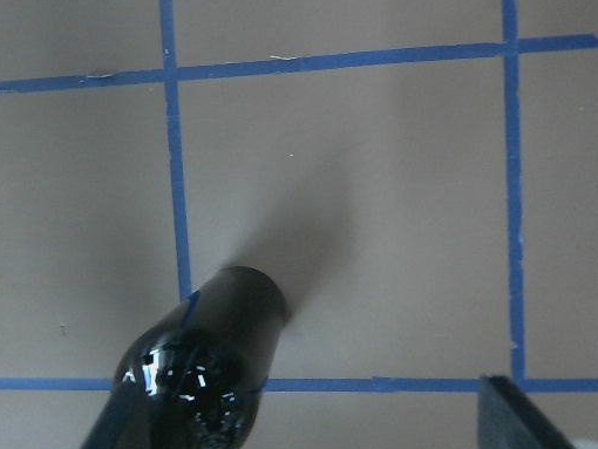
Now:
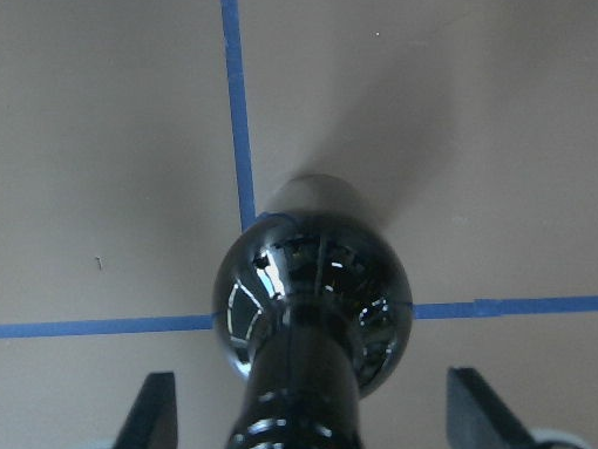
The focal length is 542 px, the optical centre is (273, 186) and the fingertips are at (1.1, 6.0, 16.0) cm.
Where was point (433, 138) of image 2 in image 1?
[336, 240]
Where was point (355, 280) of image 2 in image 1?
[211, 380]
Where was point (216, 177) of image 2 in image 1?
[160, 264]
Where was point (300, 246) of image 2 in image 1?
[179, 351]
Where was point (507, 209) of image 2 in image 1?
[398, 301]
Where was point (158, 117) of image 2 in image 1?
[115, 213]
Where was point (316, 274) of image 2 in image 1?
[180, 379]
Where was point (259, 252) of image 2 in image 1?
[150, 350]
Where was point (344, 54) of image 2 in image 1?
[264, 170]
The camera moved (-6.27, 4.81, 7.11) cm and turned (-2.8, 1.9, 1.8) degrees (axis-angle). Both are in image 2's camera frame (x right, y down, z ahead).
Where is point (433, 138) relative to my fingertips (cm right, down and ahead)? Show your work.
Match in image 1: (336, 240)
Lens distortion: small
Without the rotation = (336, 240) rotated by (2.8, -1.9, -1.8) degrees = (319, 212)
Shift in x = 319 - 433 = -114 px
Pixels from centre = 319 - 273 = 46 px
Depth = (focal length * move right - pixels from centre * move ahead) / shift = (542 * (-6.27) - 46 * 7.11) / (-114) = (-3398.34 - 327.06) / (-114) = -3725.4 / (-114) = 32.7 cm
Right of the camera = (x - centre x) * depth / focal length = (433 - 273) * 32.7 / 542 = 9.7 cm
Down from the camera = (y - centre y) * depth / focal length = (138 - 186) * 32.7 / 542 = -2.9 cm
From the fingertips = (right, down, depth) - fingertips = (9.7, -2.9, 32.7) - (1.1, 6.0, 16.0) = (8.6, -8.9, 16.7) cm
Between the fingers? no
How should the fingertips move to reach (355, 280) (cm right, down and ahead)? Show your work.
Match in image 1: (211, 380)
Lens distortion: small
Without the rotation = (211, 380) rotated by (2.8, -1.9, -1.8) degrees = (200, 353)
Shift in x = 200 - 355 = -155 px
Pixels from centre = 200 - 273 = -73 px
Depth = (focal length * move right - pixels from centre * move ahead) / shift = (542 * (-6.27) - (-73) * 7.11) / (-155) = (-3398.34 - (-519.03)) / (-155) = -2879.31 / (-155) = 18.6 cm
Right of the camera = (x - centre x) * depth / focal length = (355 - 273) * 18.6 / 542 = 2.8 cm
Down from the camera = (y - centre y) * depth / focal length = (280 - 186) * 18.6 / 542 = 3.2 cm
From the fingertips = (right, down, depth) - fingertips = (2.8, 3.2, 18.6) - (1.1, 6.0, 16.0) = (1.7, -2.8, 2.6) cm
Between the fingers? no
